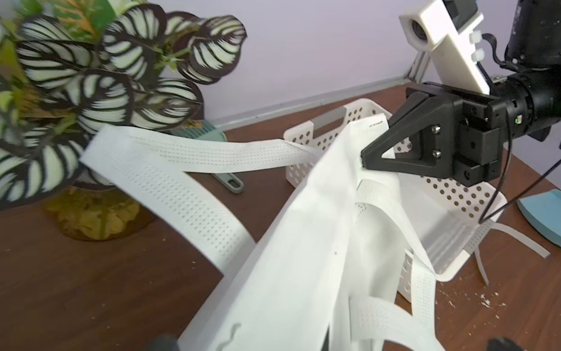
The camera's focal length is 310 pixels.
<question>How far away does the surface at column 417, row 23 sit from the point where this was shot? (in inches) Format: JSON</question>
<answer>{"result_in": 8.4}</answer>
<question>How far away does the surface at column 139, row 285 sit from the point where this was shot? (in inches) Format: JSON</question>
<answer>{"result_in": 15.6}</answer>
<question>How far away does the surface at column 366, row 69 sit from the point where this was shot? (in inches) Format: JSON</question>
<answer>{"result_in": 28.9}</answer>
<question>How far away does the surface at column 75, row 75 sit from the point where this was shot? (in inches) Format: JSON</question>
<answer>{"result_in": 9.0}</answer>
<question>How far away does the surface at column 99, row 287 sit from the point where this was shot? (in inches) Format: JSON</question>
<answer>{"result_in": 15.4}</answer>
<question>How far away does the surface at column 44, row 250 sit from the point where this was shot? (in inches) Format: JSON</question>
<answer>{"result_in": 16.6}</answer>
